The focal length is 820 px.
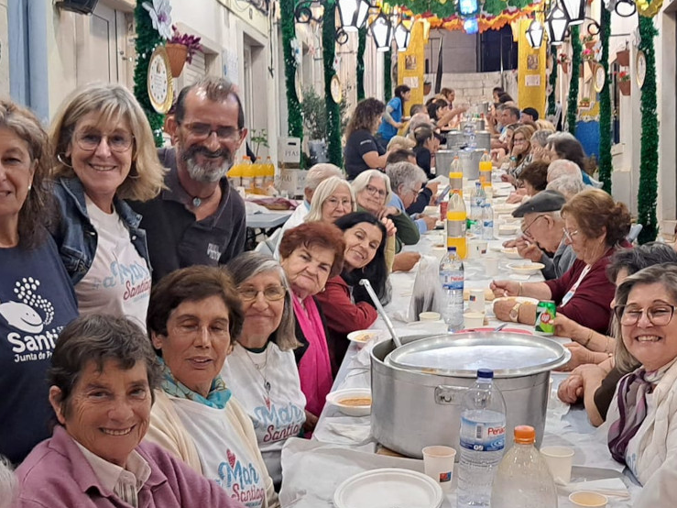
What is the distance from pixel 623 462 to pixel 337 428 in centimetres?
77

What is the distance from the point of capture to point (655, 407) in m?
1.92

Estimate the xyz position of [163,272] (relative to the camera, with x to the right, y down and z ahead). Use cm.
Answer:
(-58, 6, 279)

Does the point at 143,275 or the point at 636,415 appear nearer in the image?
the point at 636,415

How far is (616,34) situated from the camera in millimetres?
12444

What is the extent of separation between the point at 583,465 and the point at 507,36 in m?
25.2

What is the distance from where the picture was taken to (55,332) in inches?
73.9

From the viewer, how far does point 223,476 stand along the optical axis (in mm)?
1950

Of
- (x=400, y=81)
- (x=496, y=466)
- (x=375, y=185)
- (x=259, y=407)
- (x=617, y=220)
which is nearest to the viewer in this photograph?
(x=496, y=466)

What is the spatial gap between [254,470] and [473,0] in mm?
8722

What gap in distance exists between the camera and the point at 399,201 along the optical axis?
6.18 m

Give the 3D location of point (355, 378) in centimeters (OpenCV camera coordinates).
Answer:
(6, 43, 285)

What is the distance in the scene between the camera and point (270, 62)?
596 inches

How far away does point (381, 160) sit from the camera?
303 inches

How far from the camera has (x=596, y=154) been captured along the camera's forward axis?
476 inches

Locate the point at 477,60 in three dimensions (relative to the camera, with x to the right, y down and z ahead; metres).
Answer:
(4.44, -6.15, 25.89)

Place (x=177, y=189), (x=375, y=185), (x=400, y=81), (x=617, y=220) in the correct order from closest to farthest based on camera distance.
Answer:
(x=177, y=189)
(x=617, y=220)
(x=375, y=185)
(x=400, y=81)

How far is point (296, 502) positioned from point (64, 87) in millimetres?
6341

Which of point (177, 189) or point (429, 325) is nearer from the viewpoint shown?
point (177, 189)

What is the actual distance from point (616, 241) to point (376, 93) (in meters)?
21.5

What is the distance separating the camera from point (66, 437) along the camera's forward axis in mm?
1538

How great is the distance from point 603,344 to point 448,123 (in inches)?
479

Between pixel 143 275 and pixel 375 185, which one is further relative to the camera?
pixel 375 185
